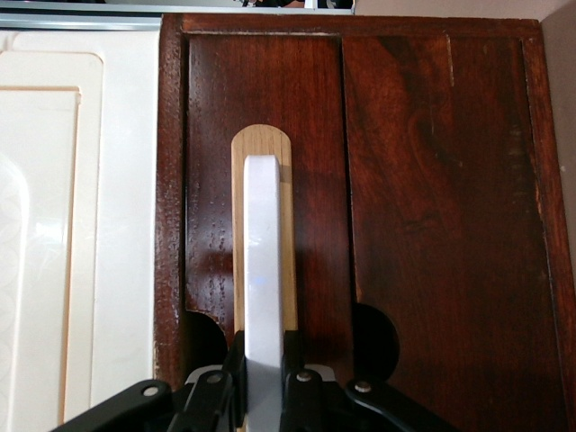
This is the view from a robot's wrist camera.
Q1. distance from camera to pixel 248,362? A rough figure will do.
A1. 13 centimeters

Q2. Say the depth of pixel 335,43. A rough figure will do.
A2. 18 centimeters

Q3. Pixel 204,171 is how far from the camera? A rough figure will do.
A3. 17 centimeters

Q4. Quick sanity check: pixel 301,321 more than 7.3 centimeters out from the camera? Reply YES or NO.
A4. YES

